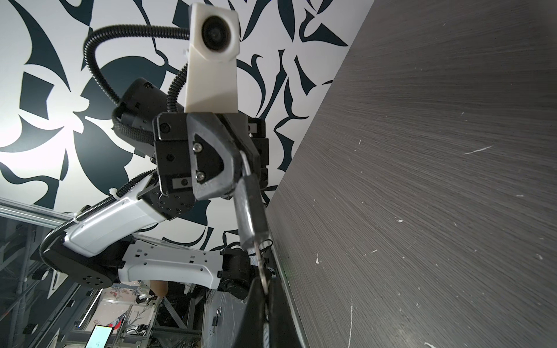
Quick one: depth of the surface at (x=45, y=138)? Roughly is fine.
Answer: roughly 22 in
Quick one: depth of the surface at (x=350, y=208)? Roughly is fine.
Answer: roughly 14 in
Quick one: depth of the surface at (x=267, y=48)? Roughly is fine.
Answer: roughly 23 in
